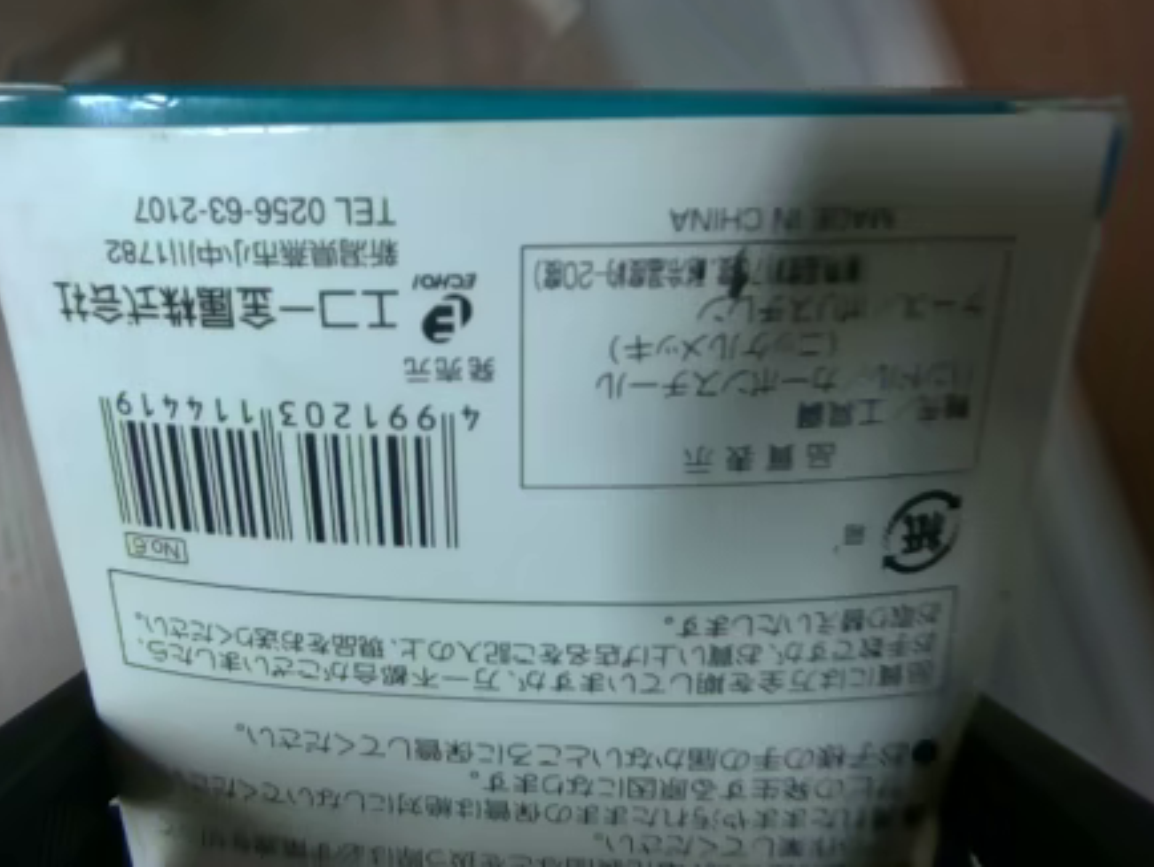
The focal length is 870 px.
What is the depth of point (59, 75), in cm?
22.7
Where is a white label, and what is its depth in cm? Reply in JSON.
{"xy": [538, 410], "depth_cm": 6.0}
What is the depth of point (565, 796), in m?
0.069
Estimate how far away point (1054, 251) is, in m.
0.055
